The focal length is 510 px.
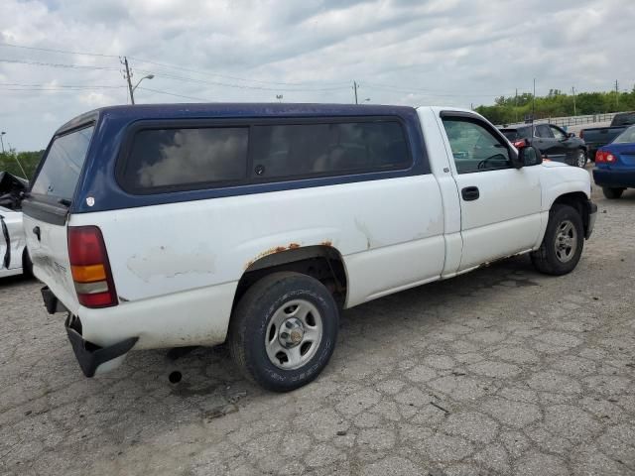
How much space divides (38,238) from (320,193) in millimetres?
1908

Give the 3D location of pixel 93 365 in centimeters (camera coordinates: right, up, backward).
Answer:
(-121, -69, -275)

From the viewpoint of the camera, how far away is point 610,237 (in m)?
6.99

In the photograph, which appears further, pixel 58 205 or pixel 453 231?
pixel 453 231

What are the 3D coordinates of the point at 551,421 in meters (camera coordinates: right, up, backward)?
(1.27, -1.00, -2.77)

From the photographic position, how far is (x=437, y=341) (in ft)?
13.0

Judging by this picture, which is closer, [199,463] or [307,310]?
[199,463]

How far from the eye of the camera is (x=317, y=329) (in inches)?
136

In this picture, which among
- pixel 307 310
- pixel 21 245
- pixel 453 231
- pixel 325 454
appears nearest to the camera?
pixel 325 454

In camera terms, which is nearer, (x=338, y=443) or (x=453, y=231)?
(x=338, y=443)

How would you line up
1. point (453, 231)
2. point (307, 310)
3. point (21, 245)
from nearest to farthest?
1. point (307, 310)
2. point (453, 231)
3. point (21, 245)

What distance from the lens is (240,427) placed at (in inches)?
117

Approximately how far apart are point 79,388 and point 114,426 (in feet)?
2.39

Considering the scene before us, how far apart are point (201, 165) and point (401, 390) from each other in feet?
6.14

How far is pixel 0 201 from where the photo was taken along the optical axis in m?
5.24

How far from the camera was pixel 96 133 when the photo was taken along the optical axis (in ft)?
9.01

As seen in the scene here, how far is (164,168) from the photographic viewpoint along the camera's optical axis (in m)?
2.87

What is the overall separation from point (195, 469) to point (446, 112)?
10.8 feet

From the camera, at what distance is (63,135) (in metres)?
3.62

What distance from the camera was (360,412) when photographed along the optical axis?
9.90 ft

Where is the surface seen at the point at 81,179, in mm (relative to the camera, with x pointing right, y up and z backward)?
(-1250, 308, -2689)

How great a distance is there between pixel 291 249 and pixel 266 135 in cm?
75

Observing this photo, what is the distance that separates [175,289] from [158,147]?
0.81m
